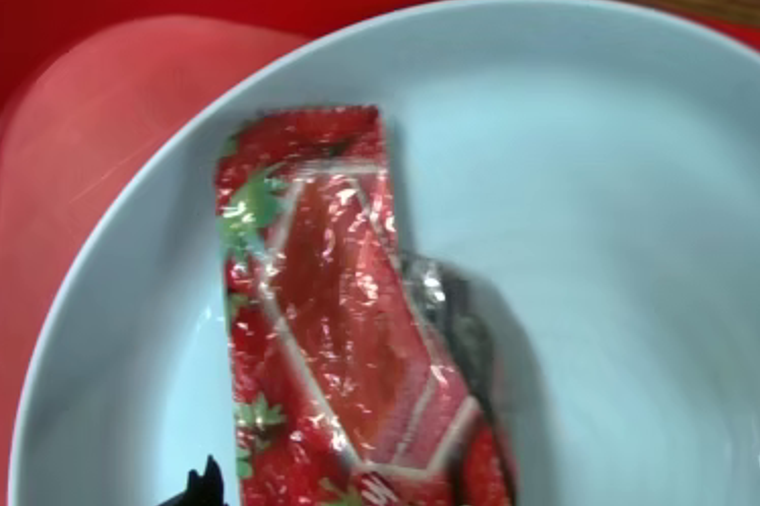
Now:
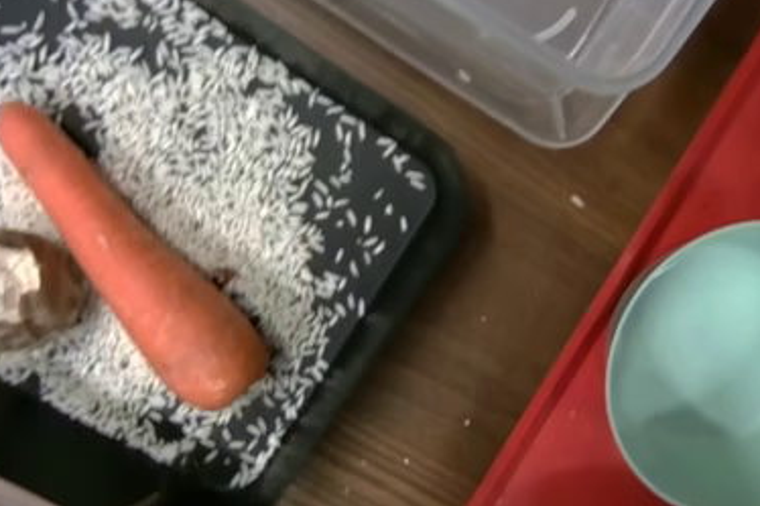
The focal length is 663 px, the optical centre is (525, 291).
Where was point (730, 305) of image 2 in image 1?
out of view
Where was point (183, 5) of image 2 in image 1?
out of view
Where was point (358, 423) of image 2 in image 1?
out of view
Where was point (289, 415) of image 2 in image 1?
out of view
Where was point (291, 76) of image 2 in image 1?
out of view
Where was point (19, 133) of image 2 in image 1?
out of view
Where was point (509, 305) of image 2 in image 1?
out of view
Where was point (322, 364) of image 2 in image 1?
out of view
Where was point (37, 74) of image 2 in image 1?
out of view
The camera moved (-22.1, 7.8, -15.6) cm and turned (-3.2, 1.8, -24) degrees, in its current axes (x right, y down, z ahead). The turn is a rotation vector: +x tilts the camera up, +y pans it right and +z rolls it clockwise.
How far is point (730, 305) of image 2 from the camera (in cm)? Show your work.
Same point in image 1: out of view, so can't triangulate
Depth ~ 29.2 cm
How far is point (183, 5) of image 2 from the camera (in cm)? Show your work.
Same point in image 1: out of view, so can't triangulate
Depth ~ 24.5 cm
